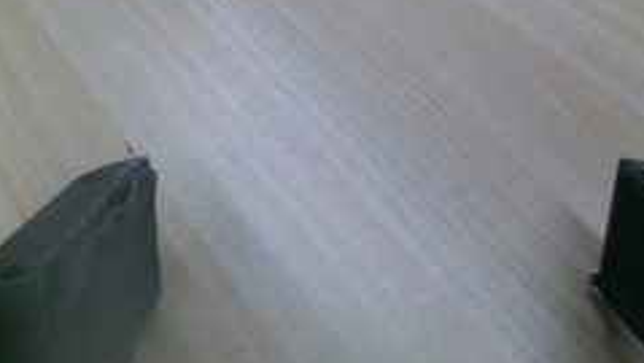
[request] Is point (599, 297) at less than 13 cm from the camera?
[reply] Yep
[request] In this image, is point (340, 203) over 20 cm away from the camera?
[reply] Nope
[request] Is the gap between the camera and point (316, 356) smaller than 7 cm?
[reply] Nope
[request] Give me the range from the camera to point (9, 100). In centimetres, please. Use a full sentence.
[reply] Seen from the camera, point (9, 100) lies at a depth of 12.2 cm.
